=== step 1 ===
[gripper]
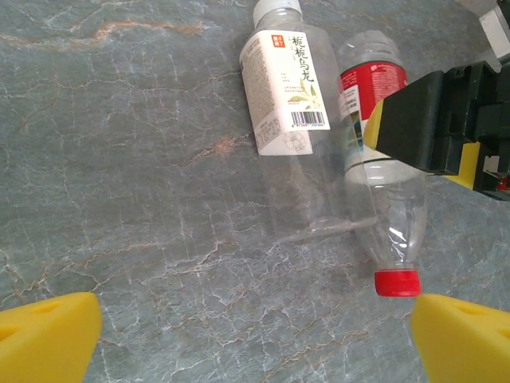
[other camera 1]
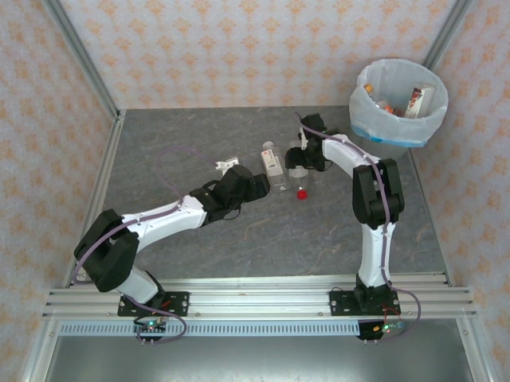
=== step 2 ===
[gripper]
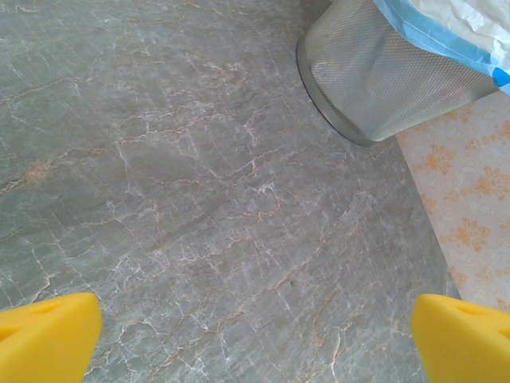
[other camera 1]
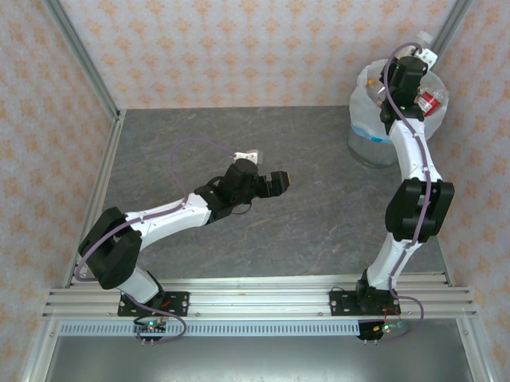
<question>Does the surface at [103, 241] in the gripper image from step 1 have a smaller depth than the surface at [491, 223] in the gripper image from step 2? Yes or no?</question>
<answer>yes</answer>
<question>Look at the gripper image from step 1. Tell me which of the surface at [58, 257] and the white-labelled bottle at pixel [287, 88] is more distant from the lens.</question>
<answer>the white-labelled bottle at pixel [287, 88]</answer>
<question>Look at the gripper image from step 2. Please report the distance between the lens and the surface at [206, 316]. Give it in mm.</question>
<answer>roughly 252 millimetres</answer>
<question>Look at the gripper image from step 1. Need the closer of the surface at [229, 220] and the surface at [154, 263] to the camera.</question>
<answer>the surface at [154, 263]</answer>
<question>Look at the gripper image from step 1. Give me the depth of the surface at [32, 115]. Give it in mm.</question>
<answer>roughly 182 millimetres</answer>
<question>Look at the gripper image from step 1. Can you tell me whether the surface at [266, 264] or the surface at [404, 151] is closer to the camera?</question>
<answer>the surface at [404, 151]</answer>
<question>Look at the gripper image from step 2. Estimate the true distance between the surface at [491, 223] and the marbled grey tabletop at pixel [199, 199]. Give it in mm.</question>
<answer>roughly 508 millimetres</answer>
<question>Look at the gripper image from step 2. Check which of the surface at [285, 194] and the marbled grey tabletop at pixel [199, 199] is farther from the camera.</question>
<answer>the surface at [285, 194]</answer>
